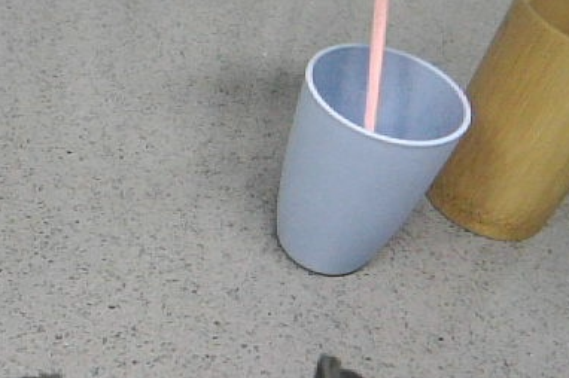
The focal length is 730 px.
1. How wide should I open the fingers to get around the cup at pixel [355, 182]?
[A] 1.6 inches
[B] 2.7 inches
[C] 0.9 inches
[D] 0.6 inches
B
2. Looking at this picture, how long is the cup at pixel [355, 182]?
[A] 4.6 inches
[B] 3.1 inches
A
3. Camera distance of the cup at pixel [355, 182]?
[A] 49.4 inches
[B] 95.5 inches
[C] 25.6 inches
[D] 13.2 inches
D
